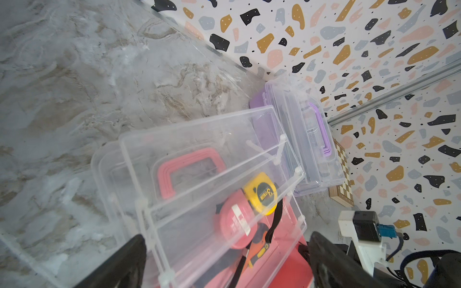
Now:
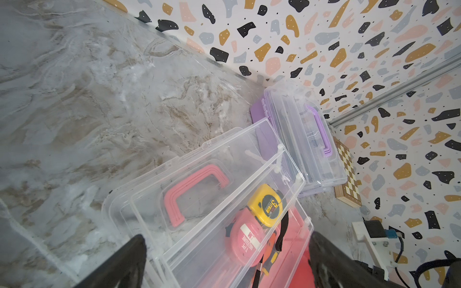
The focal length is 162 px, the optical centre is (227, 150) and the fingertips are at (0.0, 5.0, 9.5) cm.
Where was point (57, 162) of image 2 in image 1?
[34, 149]
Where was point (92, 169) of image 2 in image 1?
[74, 159]
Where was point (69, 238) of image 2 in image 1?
[46, 235]
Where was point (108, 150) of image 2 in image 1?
[94, 139]
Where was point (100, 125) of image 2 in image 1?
[85, 111]
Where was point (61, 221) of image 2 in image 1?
[37, 216]
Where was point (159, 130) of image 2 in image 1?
[152, 120]
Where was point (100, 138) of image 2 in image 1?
[86, 125]
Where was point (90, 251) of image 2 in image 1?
[71, 250]
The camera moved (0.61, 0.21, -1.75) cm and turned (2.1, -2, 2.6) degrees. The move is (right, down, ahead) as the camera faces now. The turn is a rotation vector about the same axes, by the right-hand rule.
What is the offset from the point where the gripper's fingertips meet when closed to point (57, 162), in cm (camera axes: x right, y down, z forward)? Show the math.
Match in image 1: (34, 149)
Lens distortion: small
With the camera's turn undone = (34, 149) rotated by (-2.1, 2, -2.6) degrees = (47, 163)
Shift in x = 47 - 57 = -10 px
Pixels from centre = 47 - 227 = -180 px
Depth = (focal length × move right - pixels from centre × move ahead) / shift = (162 × 0.61 - (-180) × (-1.75)) / (-10) = (98.82 - 315) / (-10) = -216.18 / (-10) = 21.6 cm
Right of the camera ≈ -22.7 cm
Down from the camera ≈ 1.4 cm
Offset = (right, down, depth) - fingertips = (-22.7, 1.4, 21.6) - (0.0, 5.0, 9.5) = (-22.7, -3.6, 12.1) cm
Between the fingers? no
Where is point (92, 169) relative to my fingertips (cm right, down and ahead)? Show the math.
Match in image 1: (74, 159)
Lens distortion: small
With the camera's turn undone = (74, 159) rotated by (-2.1, 2, -2.6) degrees = (85, 171)
Shift in x = 85 - 92 = -7 px, too small to triangulate
Depth ≈ 23.0 cm
Right of the camera ≈ -19.3 cm
Down from the camera ≈ 2.5 cm
Offset = (right, down, depth) - fingertips = (-19.3, 2.5, 23.0) - (0.0, 5.0, 9.5) = (-19.3, -2.5, 13.5) cm
Between the fingers? no
